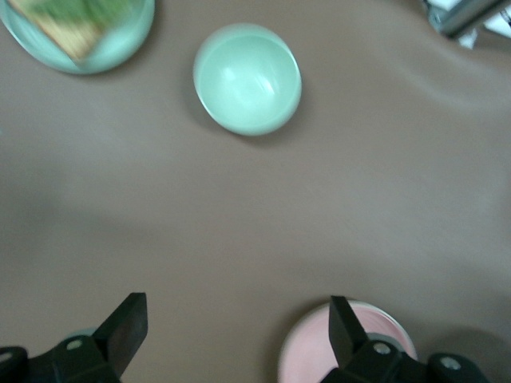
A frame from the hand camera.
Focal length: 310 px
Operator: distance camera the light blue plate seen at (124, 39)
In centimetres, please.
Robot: 42.7
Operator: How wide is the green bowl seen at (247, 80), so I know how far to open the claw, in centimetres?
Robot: 13.4
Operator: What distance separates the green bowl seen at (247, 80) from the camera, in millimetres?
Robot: 438
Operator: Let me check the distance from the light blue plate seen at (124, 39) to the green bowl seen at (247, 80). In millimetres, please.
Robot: 179
